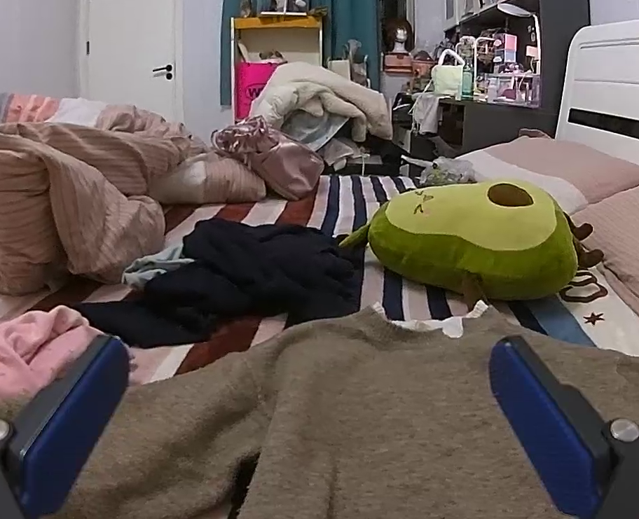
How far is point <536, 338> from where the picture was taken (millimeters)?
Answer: 500
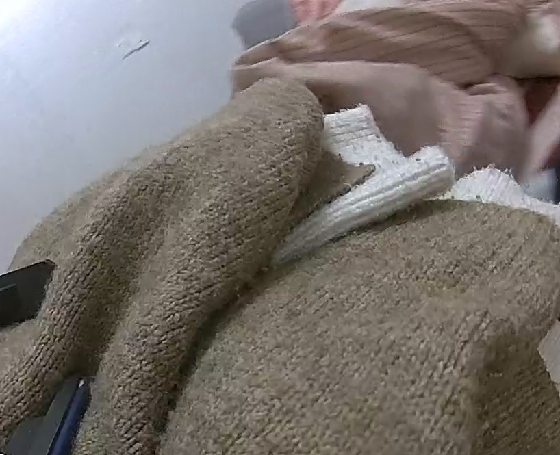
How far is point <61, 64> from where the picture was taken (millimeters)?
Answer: 1715
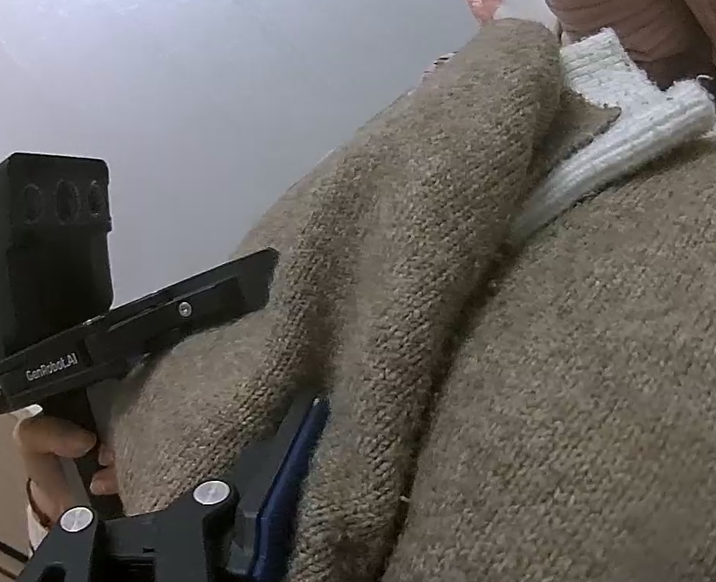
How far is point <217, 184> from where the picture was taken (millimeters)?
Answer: 1846
